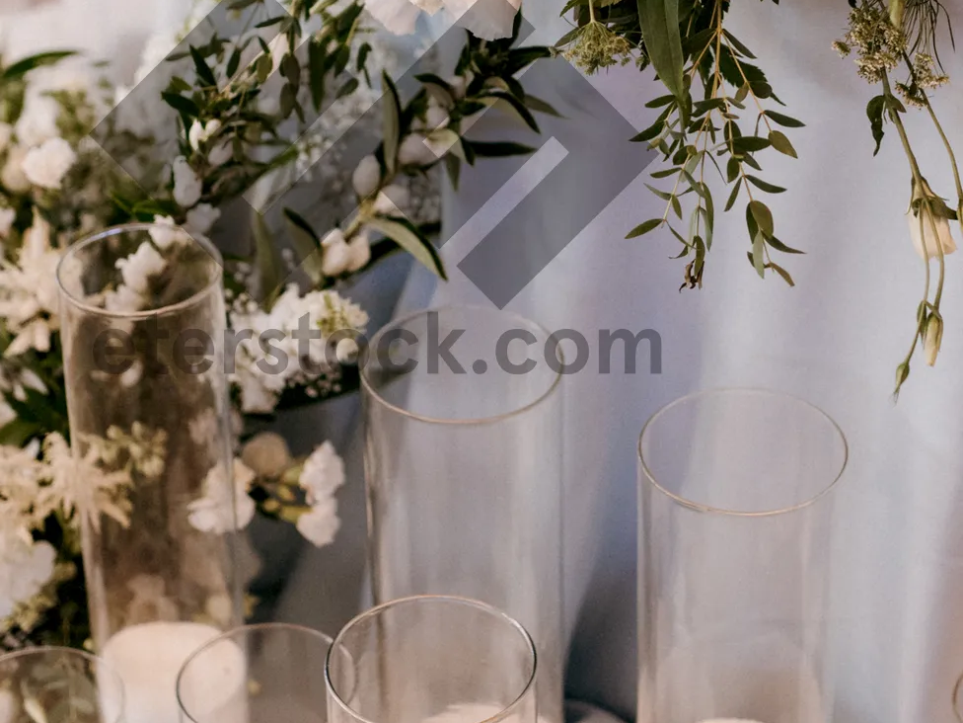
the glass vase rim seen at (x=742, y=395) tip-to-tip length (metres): 0.10
